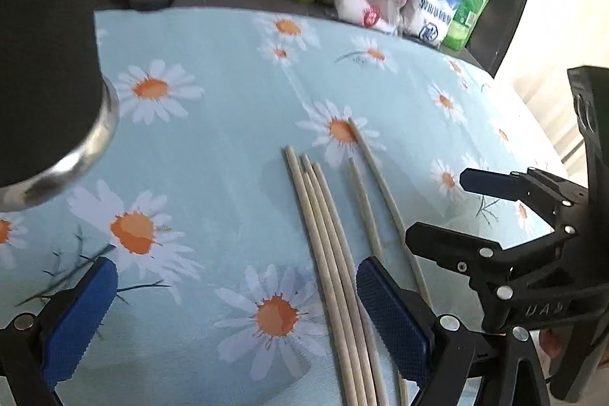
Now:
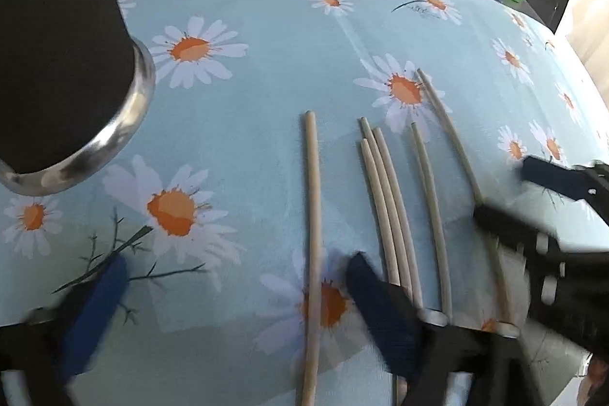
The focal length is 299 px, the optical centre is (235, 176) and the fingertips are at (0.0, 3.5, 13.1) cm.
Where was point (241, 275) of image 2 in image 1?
[199, 289]
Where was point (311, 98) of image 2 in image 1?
[258, 137]
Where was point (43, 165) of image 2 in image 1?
[12, 180]
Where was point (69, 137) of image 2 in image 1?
[41, 154]
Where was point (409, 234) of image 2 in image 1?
[349, 253]
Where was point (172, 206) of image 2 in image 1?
[134, 226]
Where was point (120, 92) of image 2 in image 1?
[90, 115]
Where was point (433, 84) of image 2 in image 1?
[368, 126]
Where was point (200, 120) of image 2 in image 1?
[159, 152]
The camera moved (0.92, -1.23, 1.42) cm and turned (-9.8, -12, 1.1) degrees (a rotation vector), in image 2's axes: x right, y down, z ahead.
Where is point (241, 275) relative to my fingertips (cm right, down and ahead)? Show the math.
In image 1: (199, 289)
Lens distortion: small
Without the rotation = (199, 289) rotated by (9.8, 12, -1.1) degrees = (264, 233)
Disparity in y = 233 − 275 = -42 px
Pixels from centre = 233 − 176 = 57 px
Depth = (focal length × move down − pixels from centre × move ahead) ÷ disparity = (299 × (-1.23) − 57 × 1.42) ÷ (-42) = (-367.77 − 80.94) ÷ (-42) = -448.71 ÷ (-42) = 10.7 cm
Right of the camera ≈ 0.2 cm
Down from the camera ≈ 3.7 cm
From the fingertips = (right, down, depth) − fingertips = (0.2, 3.7, 10.7) − (0.0, 3.5, 13.1) = (0.2, 0.2, -2.4) cm
Is that point where the fingertips would close? yes
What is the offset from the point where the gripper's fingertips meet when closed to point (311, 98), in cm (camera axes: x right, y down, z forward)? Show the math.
In image 1: (258, 137)
Lens distortion: too large to triangulate
Depth ≈ 15.0 cm
Right of the camera ≈ 4.0 cm
Down from the camera ≈ -4.1 cm
From the fingertips = (right, down, depth) − fingertips = (4.0, -4.1, 15.0) − (0.0, 3.5, 13.1) = (4.0, -7.6, 1.9) cm
Is that point where the fingertips would close? no
